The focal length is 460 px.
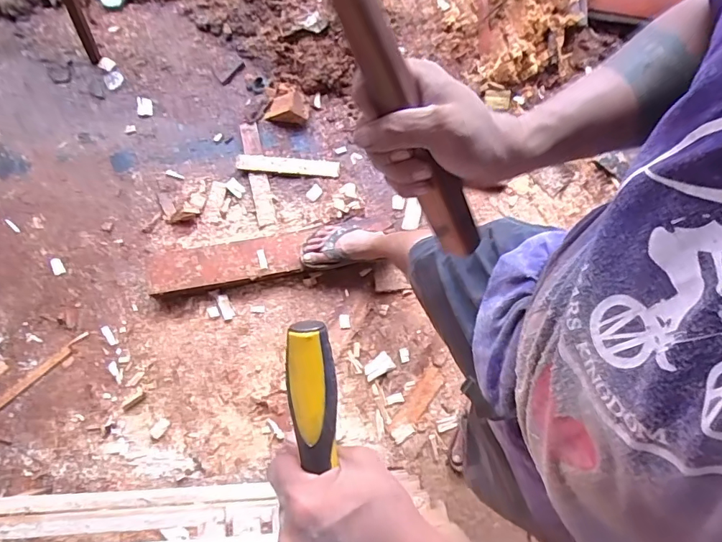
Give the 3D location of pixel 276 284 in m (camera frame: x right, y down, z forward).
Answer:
(-0.233, 0.037, 1.260)

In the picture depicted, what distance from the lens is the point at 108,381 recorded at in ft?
4.01

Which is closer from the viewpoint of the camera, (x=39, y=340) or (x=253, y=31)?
(x=39, y=340)

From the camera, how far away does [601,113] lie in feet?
1.10

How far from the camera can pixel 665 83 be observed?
1.108 ft

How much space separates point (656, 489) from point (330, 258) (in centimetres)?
98.7

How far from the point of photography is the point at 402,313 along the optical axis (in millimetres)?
1252

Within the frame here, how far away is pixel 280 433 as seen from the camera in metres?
1.17

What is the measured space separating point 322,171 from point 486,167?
1.08 m

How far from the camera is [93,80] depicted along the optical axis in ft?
4.83

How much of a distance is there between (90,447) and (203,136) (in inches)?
36.22

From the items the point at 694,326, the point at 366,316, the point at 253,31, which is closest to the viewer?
the point at 694,326

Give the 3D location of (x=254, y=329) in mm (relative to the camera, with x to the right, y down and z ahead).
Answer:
(-289, 159, 1249)

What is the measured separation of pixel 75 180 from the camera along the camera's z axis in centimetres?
134.2

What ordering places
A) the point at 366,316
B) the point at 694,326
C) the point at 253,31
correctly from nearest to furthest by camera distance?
1. the point at 694,326
2. the point at 366,316
3. the point at 253,31

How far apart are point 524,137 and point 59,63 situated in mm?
1701

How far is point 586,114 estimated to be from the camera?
334mm

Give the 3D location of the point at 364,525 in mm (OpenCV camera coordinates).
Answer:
(2, 155, 280)

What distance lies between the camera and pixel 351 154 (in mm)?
1361

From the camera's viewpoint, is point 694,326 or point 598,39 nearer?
point 694,326

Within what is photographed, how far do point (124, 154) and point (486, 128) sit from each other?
136.1 centimetres

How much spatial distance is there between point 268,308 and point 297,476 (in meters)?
0.99

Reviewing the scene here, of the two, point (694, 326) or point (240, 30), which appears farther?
point (240, 30)
